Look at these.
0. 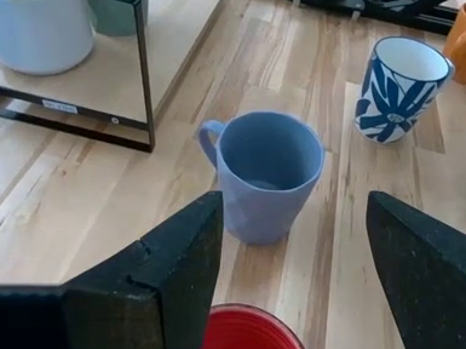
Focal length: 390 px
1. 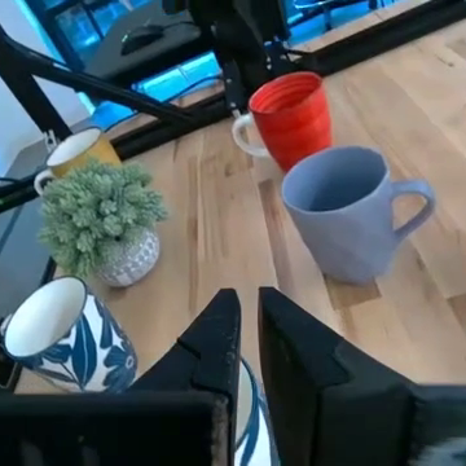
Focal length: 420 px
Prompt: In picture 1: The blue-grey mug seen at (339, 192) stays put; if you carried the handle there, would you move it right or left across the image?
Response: Right.

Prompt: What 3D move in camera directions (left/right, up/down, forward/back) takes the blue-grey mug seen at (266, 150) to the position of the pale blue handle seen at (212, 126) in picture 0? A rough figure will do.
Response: Left by 2 in / up by 1 in / back by 1 in.

